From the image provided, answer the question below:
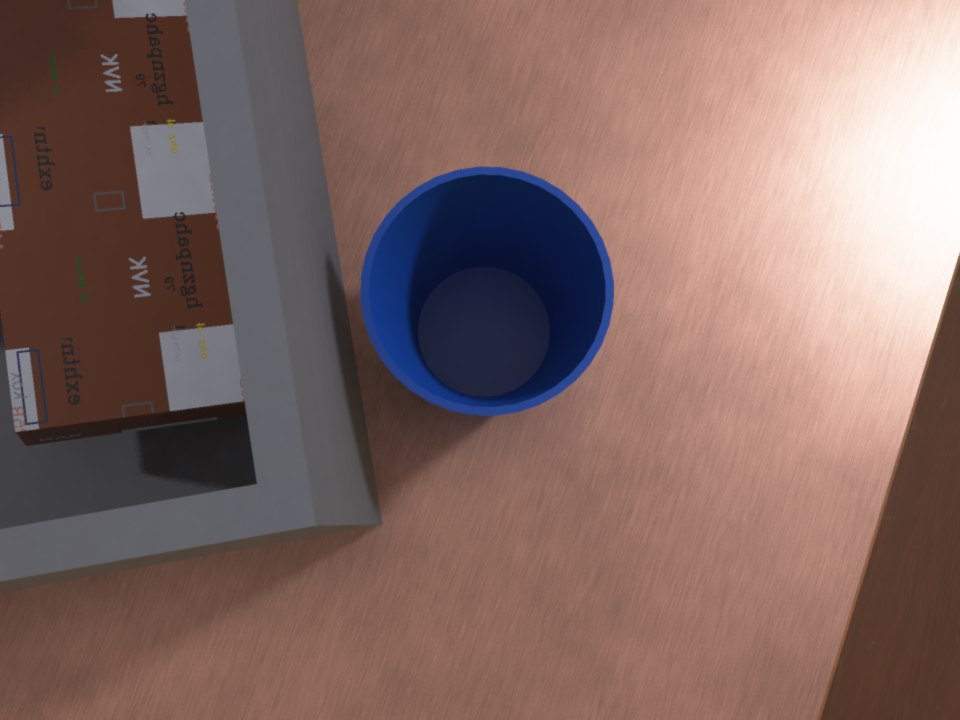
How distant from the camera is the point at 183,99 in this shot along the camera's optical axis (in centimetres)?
47.3

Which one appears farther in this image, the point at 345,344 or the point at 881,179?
the point at 881,179

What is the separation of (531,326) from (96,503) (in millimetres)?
199

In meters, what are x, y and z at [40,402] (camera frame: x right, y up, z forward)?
(-0.165, -0.016, 0.436)

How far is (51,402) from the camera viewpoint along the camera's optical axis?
437mm

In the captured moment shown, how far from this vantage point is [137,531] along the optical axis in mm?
277

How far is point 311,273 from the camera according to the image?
375mm

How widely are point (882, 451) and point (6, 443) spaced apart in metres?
0.375

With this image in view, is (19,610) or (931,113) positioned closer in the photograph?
(19,610)

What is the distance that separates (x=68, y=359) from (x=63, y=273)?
34mm

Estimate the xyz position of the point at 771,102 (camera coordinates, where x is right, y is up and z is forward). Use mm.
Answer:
(131, 116, 523)

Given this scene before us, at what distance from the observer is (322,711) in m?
0.484

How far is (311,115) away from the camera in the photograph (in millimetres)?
493

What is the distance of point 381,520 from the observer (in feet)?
1.617

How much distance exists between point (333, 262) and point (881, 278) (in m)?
0.239

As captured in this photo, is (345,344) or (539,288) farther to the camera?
(539,288)

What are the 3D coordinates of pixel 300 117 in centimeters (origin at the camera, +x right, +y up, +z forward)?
(-6.7, 9.1, 43.6)

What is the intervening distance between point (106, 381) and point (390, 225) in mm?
127

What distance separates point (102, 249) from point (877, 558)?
42.83 inches

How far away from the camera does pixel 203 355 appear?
0.456 m

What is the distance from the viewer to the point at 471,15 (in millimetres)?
527
